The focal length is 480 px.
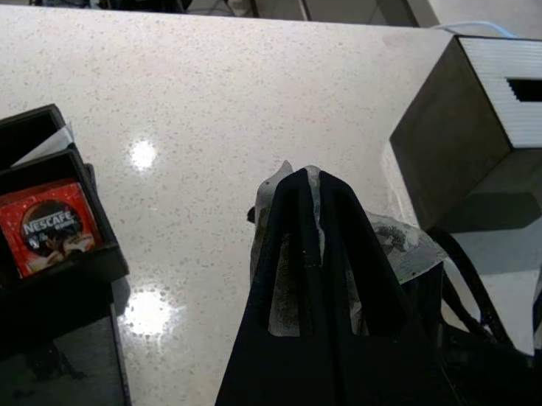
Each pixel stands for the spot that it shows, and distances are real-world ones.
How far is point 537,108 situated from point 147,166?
36.0cm

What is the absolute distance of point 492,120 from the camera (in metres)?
0.392

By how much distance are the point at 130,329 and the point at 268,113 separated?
278mm

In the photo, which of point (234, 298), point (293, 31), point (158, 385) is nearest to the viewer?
point (158, 385)

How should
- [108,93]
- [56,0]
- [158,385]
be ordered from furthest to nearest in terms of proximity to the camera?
[56,0] > [108,93] > [158,385]

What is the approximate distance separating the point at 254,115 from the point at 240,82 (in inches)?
1.97

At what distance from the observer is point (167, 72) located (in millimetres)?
541

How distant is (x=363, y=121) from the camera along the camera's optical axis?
0.565m

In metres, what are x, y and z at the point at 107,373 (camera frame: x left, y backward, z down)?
(0.129, -0.373, 0.135)

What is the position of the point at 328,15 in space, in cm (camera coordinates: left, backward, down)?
(-13.5, -112.9, -44.2)

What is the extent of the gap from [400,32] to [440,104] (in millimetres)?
243

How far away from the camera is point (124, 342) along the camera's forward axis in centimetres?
39.2

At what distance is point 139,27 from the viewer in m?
0.567

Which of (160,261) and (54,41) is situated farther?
(54,41)

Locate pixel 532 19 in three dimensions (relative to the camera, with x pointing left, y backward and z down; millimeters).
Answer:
(-408, -746, -288)

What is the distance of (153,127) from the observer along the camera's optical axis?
50.2 centimetres

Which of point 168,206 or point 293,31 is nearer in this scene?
point 168,206

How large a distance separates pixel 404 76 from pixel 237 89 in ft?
0.734

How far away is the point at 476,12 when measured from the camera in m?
0.728

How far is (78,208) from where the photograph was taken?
0.370 metres

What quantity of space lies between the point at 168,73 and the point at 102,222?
24.9cm

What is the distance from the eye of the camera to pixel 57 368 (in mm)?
368

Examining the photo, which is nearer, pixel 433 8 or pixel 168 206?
pixel 168 206
